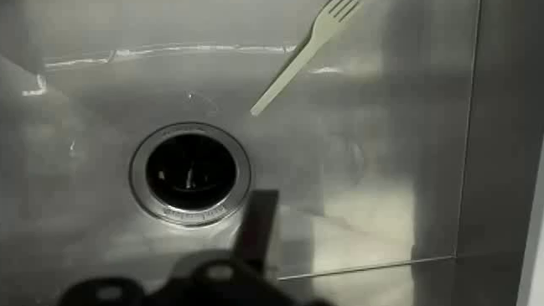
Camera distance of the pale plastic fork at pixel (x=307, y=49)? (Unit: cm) Roughly 56.5 cm from the viewpoint.
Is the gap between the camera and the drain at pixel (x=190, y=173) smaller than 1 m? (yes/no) yes
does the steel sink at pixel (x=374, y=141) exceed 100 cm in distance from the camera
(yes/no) no
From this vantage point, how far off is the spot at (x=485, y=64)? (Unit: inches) Roughly 22.6 in from the viewpoint.
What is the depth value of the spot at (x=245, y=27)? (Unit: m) Somewhere near 0.554 m.
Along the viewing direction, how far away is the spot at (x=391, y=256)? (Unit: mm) Roughly 691 mm.
